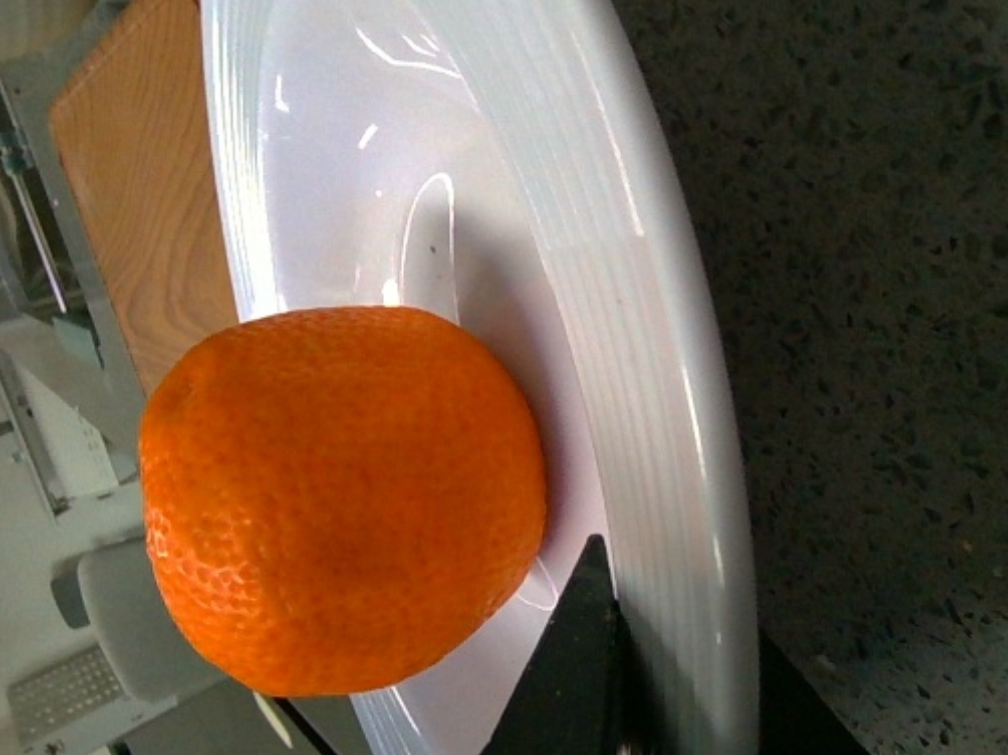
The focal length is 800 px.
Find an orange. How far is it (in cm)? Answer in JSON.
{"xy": [338, 496], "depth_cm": 12.2}
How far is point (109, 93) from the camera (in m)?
0.32
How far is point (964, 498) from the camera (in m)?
0.10
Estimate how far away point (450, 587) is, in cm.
13.3
